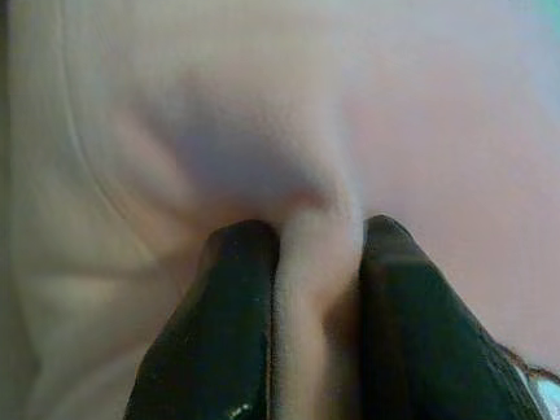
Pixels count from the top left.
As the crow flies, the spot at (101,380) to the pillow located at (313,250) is 5.0 cm.
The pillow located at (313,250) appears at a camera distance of 8.0 cm.
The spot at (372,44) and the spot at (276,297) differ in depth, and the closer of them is the spot at (276,297).
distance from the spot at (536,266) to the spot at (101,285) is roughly 9.4 cm
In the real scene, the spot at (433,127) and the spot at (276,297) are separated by 5.9 cm, point to point.
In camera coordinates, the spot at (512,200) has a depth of 12.2 cm.
